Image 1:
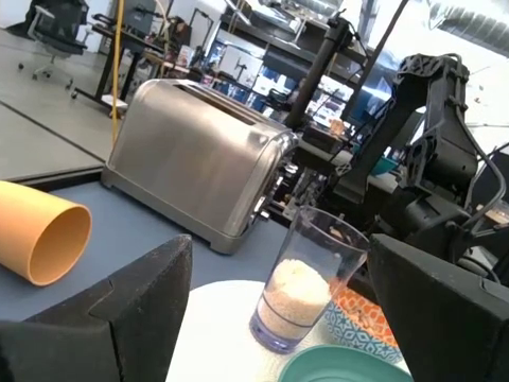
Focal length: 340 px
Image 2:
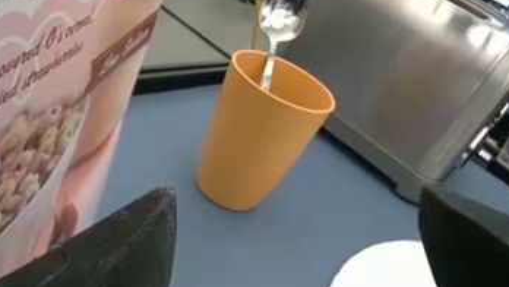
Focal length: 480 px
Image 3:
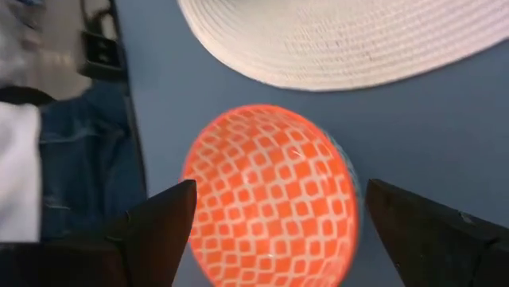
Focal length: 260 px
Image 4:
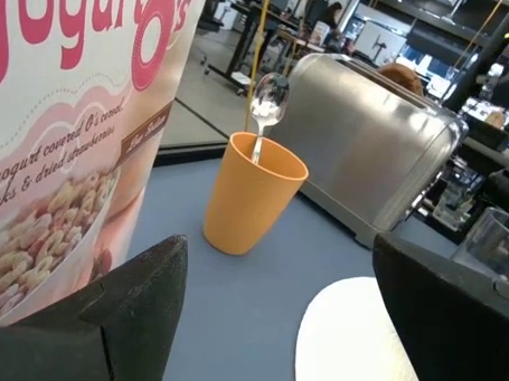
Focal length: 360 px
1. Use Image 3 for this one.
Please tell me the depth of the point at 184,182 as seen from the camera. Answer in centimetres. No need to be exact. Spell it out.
ten centimetres
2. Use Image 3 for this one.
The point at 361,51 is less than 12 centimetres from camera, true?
no
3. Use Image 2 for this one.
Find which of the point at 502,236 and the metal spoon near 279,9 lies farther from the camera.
the metal spoon near 279,9
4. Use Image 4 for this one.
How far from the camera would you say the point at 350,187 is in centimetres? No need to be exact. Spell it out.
fifty centimetres
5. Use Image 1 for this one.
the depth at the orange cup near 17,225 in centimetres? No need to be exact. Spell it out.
twenty-nine centimetres
